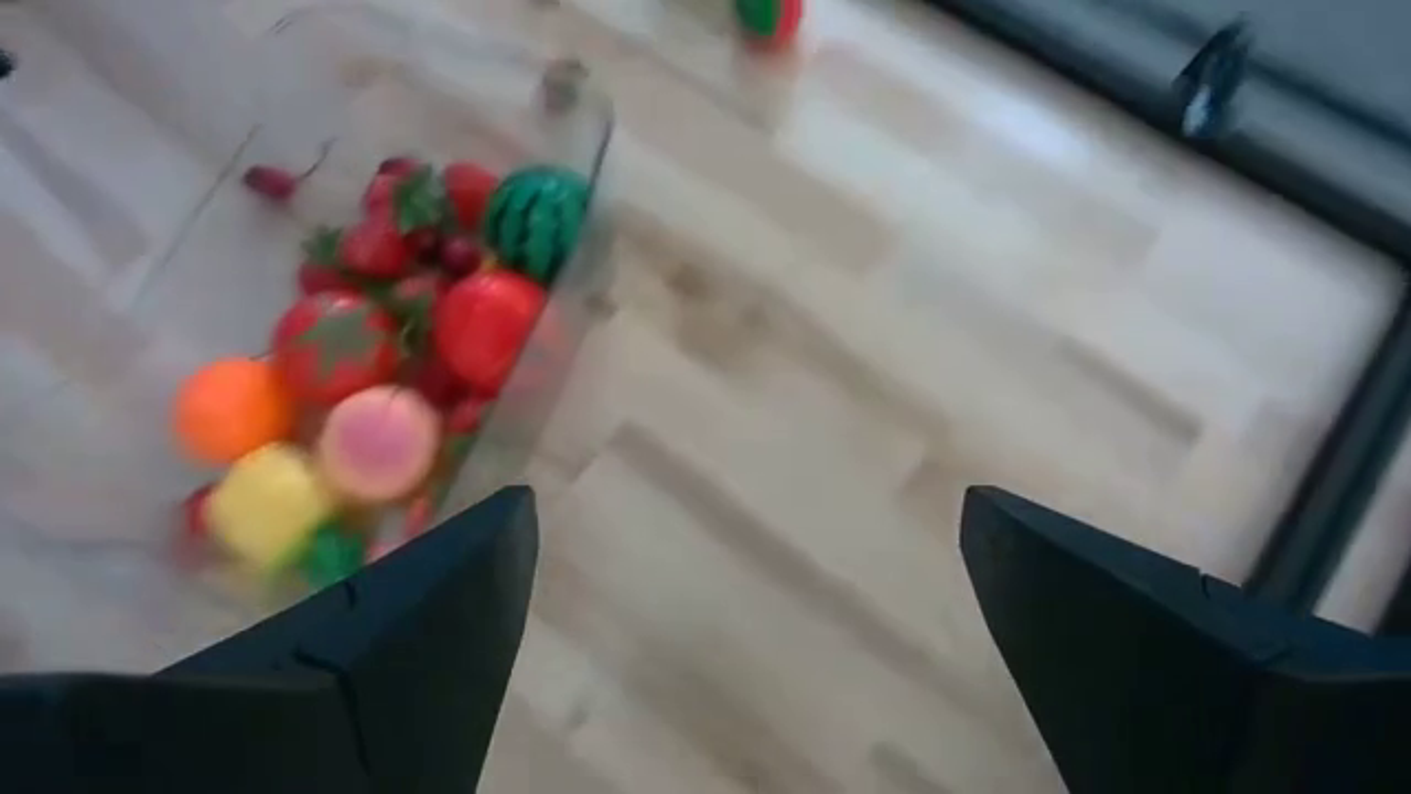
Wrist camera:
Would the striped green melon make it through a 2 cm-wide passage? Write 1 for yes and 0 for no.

0

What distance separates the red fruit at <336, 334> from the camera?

~33 cm

